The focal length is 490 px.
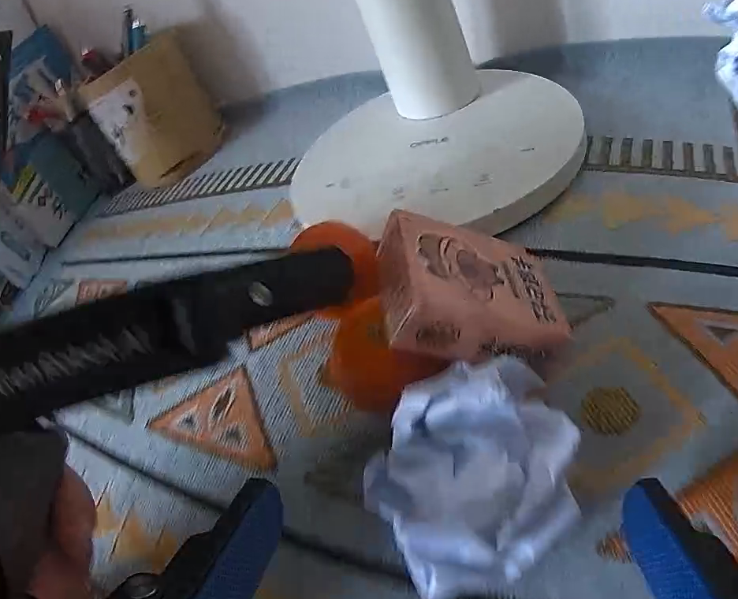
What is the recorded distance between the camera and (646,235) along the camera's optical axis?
0.17 m

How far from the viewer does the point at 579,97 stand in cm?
24.4

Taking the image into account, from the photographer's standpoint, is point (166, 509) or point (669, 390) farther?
point (166, 509)

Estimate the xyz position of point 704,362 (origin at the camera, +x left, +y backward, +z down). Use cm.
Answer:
(-10.6, -12.8, 1.8)

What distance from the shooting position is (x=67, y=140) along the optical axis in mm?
423

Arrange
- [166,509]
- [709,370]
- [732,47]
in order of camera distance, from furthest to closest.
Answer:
[166,509]
[709,370]
[732,47]

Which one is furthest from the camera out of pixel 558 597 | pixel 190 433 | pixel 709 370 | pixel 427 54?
pixel 427 54

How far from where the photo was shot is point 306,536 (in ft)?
0.48

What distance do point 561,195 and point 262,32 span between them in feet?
0.91

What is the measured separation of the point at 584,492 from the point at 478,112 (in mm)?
195

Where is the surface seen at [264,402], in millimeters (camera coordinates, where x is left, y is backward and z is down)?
(43, -190, 40)

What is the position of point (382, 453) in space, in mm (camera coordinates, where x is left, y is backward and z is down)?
(-4, -155, 51)

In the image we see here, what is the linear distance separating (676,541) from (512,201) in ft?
0.47

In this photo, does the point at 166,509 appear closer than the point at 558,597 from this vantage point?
No

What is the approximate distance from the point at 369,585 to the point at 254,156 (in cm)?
30.6

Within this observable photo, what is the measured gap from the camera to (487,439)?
10.6 cm

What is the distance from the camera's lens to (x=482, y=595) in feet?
0.37

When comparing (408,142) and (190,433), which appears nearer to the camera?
(190,433)

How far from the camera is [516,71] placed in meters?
0.26

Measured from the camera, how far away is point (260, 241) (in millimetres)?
267

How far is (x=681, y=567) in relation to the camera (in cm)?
6.5

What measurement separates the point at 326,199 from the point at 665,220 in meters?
0.16
